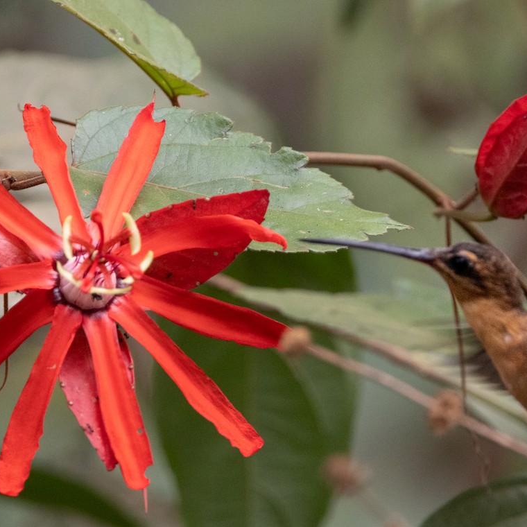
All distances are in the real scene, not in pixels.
Query: The spot at pixel [64, 363] and the spot at pixel [515, 134]: distance?
Result: 3.2 inches.
Query: The spot at pixel [216, 168] and the spot at pixel [97, 396]: distance?
Result: 1.7 inches.
Query: I need to know: is the green leaf @ [223, 173] over 3.4 inches from the camera? Yes or no?
Result: Yes.
Query: distance from camera to the spot at pixel [216, 168]?
Result: 8.3 inches.
Query: Tell me the distance from the camera to the spot at pixel [515, 134].
Result: 8.3 inches.
Query: From this vantage point, how far off is the spot at pixel [97, 396]?
Result: 7.7 inches.
Query: The spot at pixel [64, 363] closer than 4 inches to the lens? Yes or no?
Result: No.
